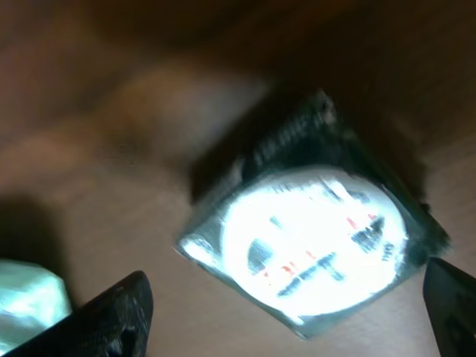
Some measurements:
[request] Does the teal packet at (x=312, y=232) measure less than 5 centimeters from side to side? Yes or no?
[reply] no
